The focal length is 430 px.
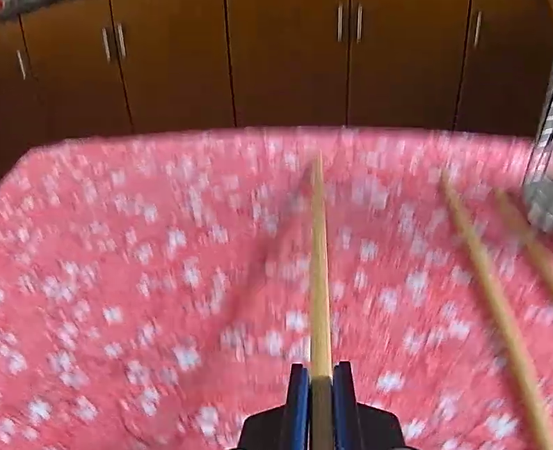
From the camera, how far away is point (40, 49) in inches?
48.73

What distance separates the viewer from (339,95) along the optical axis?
1.321 m

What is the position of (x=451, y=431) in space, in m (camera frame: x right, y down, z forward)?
(0.068, 0.081, 0.145)

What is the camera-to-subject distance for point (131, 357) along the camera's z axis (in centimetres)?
18.5

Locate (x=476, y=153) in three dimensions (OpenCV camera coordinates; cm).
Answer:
(16.1, -6.1, 31.9)

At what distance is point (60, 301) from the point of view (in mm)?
216

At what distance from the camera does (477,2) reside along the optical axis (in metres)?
1.073

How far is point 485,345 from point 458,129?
1.339m

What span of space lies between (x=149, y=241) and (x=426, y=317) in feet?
0.538

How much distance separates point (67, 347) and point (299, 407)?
150 mm

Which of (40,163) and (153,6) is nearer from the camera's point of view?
(40,163)

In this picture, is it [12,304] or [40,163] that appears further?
[40,163]

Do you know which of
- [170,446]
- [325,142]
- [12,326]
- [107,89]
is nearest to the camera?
[170,446]

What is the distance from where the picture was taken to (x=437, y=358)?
0.174m

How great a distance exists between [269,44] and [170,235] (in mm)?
1123

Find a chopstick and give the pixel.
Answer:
(318,262)

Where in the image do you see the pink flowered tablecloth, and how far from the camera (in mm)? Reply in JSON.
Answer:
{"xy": [81, 304], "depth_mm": 214}

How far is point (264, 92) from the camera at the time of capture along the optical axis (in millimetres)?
1334

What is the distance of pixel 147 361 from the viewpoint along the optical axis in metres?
0.183
